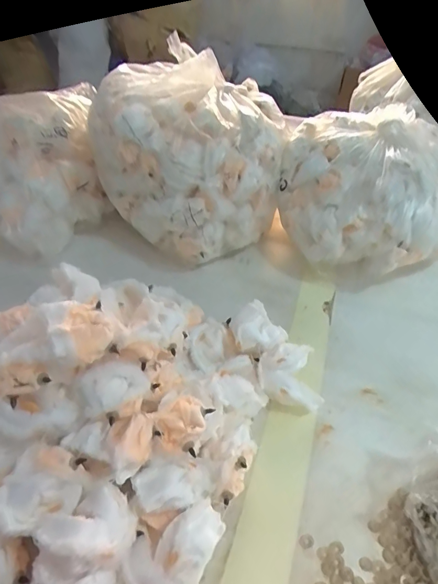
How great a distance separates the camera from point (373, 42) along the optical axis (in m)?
1.780

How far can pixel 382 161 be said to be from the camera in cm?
49.7

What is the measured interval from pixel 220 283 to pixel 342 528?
0.304 metres

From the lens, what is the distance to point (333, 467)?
1.138 ft

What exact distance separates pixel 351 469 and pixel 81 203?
0.459m

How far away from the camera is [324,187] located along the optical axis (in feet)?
1.663

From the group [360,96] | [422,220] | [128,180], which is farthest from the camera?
[360,96]

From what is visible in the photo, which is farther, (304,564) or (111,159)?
(111,159)

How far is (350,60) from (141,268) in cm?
187.5

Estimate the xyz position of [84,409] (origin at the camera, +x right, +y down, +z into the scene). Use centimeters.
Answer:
(-9.7, 8.5, 29.5)

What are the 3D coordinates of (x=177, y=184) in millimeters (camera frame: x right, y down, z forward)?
(-49, -127, 481)

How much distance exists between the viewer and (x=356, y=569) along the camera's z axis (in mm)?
286

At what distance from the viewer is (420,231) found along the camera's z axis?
18.28 inches

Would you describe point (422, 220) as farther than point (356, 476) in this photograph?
Yes

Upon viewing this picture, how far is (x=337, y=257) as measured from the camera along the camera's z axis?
1.637ft

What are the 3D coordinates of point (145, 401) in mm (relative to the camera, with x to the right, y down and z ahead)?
(-59, 88, 327)

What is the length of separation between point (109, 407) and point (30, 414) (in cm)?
5.6

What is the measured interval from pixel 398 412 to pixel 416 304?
0.545 ft

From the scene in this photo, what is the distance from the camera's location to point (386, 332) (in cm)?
47.7

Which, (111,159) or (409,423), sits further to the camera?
(111,159)

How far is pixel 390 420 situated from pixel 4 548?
13.02 inches

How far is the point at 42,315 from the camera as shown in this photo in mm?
292

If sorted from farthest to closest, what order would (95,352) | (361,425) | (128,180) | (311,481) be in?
(128,180) → (361,425) → (311,481) → (95,352)
